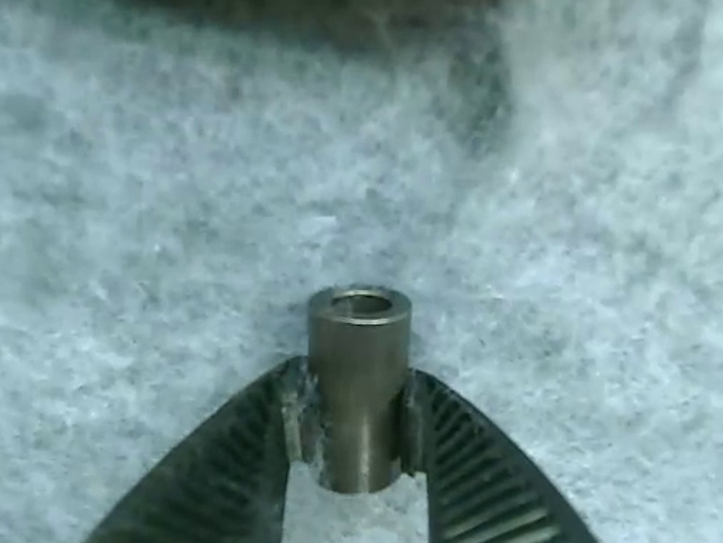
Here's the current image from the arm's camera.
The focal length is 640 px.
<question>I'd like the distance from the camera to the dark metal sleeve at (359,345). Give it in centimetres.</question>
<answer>10.6 centimetres</answer>
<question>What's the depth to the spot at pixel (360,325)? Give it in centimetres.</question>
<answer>10.5 centimetres</answer>
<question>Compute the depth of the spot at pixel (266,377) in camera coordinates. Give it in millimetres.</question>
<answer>113 millimetres</answer>
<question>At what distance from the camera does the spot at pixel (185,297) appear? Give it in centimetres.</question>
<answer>12.3 centimetres</answer>
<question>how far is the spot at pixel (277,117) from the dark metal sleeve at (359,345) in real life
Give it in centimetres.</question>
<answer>4.1 centimetres</answer>
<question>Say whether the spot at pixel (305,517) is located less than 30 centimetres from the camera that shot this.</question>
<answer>Yes</answer>
